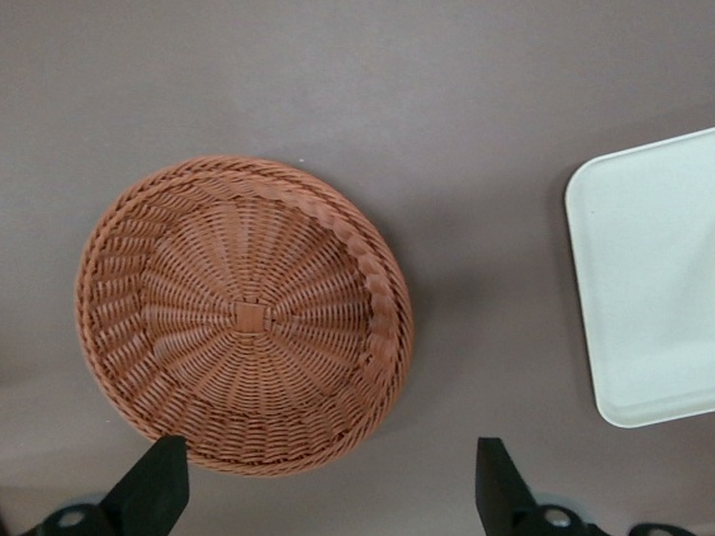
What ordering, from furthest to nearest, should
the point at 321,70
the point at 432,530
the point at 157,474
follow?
the point at 432,530, the point at 321,70, the point at 157,474

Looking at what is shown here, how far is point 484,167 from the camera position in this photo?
0.427 m

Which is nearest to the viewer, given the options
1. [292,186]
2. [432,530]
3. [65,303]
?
[292,186]

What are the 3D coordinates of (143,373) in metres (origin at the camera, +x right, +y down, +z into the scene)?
(-0.203, 0.100, 0.468)

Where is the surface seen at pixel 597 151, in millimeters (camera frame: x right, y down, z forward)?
(205, -100, 416)

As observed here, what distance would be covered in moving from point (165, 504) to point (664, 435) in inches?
20.08

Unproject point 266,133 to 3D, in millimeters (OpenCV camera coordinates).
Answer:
(-78, -116, 432)

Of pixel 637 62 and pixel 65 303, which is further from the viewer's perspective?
pixel 65 303

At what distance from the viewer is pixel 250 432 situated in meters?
0.479

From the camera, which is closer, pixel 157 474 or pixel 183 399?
pixel 157 474

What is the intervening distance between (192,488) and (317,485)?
0.454 ft

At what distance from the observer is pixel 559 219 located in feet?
1.420

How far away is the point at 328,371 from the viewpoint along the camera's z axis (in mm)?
469

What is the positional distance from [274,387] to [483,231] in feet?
0.812

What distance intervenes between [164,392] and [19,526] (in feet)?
0.914

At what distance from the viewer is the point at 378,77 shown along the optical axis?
0.415 metres

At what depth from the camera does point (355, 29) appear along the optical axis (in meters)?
0.408

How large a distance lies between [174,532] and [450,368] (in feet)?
1.206

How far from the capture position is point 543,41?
1.310 ft

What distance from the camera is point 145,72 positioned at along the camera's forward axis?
428 mm

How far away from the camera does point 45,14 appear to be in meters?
0.423

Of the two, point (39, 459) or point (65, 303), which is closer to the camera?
point (65, 303)

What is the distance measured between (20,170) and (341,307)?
317mm
